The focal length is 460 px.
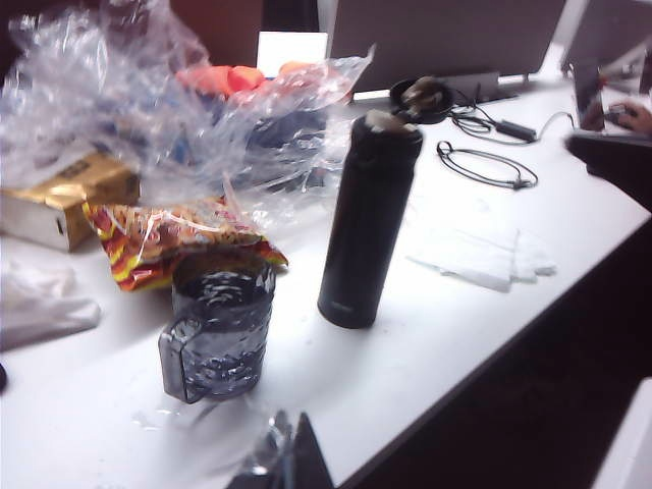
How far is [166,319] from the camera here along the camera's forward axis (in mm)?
433

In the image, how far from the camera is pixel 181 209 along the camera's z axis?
18.92 inches

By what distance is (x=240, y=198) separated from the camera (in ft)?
2.053

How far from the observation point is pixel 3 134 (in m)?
0.488

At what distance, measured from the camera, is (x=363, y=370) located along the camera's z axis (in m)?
0.422

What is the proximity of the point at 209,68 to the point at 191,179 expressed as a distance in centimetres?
17.1

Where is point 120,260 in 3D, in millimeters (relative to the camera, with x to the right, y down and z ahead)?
(-196, 13, 426)

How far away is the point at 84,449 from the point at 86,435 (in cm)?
1.1

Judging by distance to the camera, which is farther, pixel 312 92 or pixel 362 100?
pixel 362 100

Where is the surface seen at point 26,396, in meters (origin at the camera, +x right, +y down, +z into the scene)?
(-0.227, 0.112, 0.342)

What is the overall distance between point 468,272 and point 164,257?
363mm

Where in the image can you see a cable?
(484, 164)

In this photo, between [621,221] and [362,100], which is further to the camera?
[362,100]

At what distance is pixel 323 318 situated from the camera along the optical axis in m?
0.471

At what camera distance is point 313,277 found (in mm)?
527

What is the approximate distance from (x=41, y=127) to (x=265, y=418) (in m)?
0.393

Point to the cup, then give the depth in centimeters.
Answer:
(219, 326), 32.5 centimeters

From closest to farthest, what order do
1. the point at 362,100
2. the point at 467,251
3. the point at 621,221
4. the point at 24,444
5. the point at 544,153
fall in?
the point at 24,444, the point at 467,251, the point at 621,221, the point at 544,153, the point at 362,100

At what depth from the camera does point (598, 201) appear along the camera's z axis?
88.2cm
